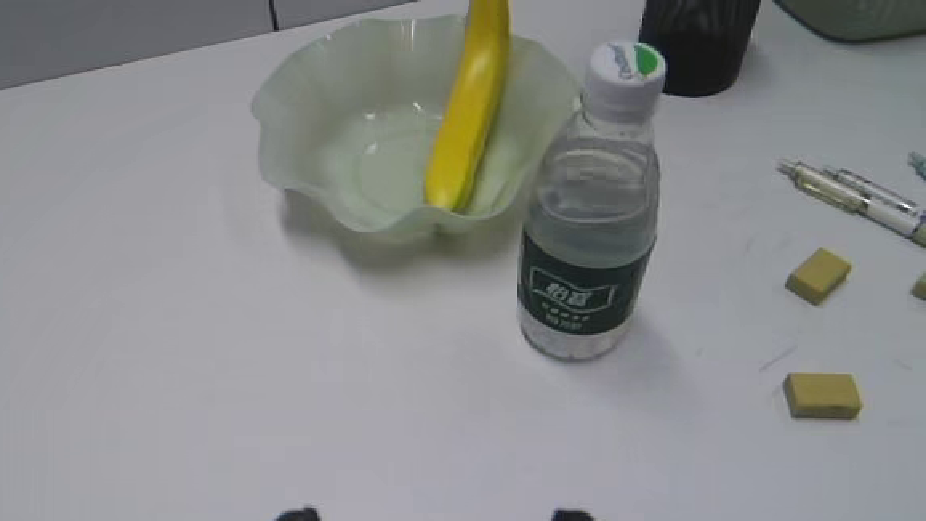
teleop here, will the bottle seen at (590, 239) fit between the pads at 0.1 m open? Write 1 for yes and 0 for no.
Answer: 1
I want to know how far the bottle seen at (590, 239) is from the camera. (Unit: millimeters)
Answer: 366 mm
